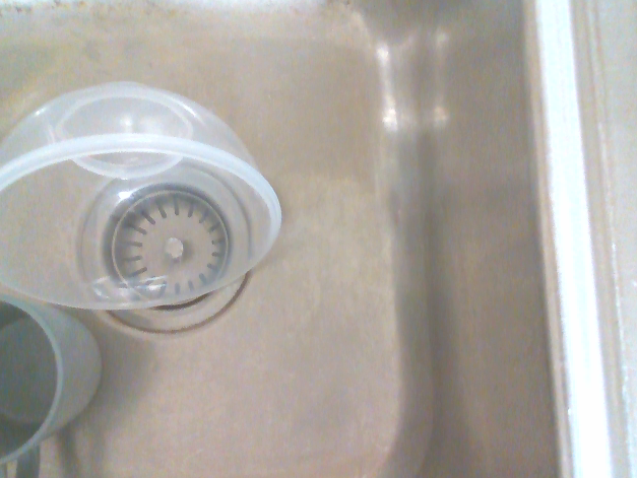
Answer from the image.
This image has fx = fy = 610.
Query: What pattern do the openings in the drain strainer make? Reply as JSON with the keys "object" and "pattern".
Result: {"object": "drain strainer", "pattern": "short slots arranged in a ring"}
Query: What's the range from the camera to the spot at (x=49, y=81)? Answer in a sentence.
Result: The camera's distance to the spot at (x=49, y=81) comes out to 42.4 centimeters.
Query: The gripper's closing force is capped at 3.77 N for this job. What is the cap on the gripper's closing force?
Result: The closing force is capped at 3.77 N.
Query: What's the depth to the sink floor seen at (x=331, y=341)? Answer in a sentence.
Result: The camera sees the sink floor seen at (x=331, y=341) at a depth of 41.3 centimeters.
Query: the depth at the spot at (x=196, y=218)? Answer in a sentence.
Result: The camera sees the spot at (x=196, y=218) at a depth of 42.0 centimeters.
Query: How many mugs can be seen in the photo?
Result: There is one mug, partly cut off at the left edge.
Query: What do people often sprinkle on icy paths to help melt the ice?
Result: Salt
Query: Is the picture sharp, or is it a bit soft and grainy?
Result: It is a bit soft and grainy, with some washed-out bright areas.
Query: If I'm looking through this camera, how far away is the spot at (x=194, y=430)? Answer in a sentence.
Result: From the viewpoint of this photo, the spot at (x=194, y=430) is 40.7 centimeters away.
